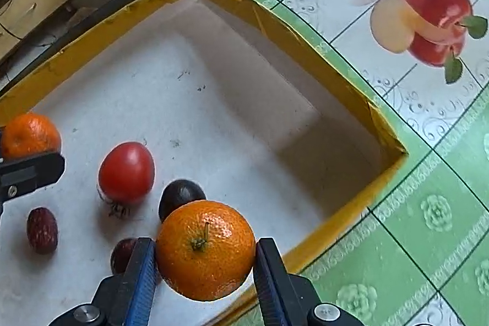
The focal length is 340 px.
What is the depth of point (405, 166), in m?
0.171
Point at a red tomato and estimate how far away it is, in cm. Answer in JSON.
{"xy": [127, 172], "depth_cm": 17.8}
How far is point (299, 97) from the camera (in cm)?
19.6
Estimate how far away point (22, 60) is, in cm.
153.0
